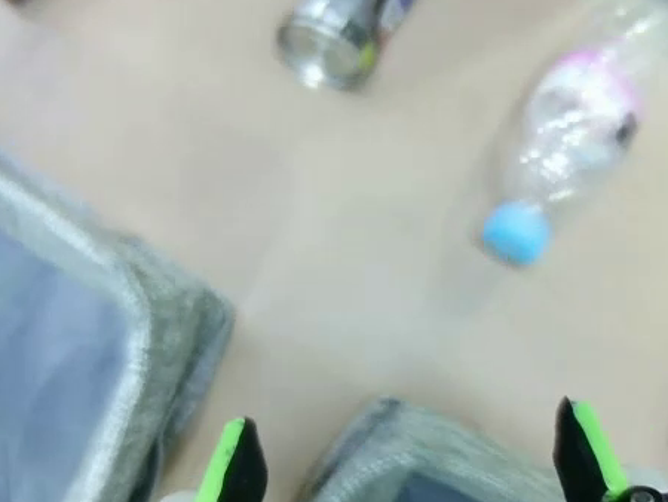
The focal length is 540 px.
Q: What distance is there between the surface at column 282, row 337 and the silver-and-blue can at pixel column 352, row 5? A rough figure will do.
A: 7 inches
Q: How far off is the surface at column 6, row 357 from the surface at column 539, row 354? A rough figure will do.
A: 12 inches
Q: please estimate depth for the surface at column 598, row 382
A rough figure will do.
A: 11 inches
Q: The surface at column 324, row 367 — depth? A rough figure will do.
A: 11 inches
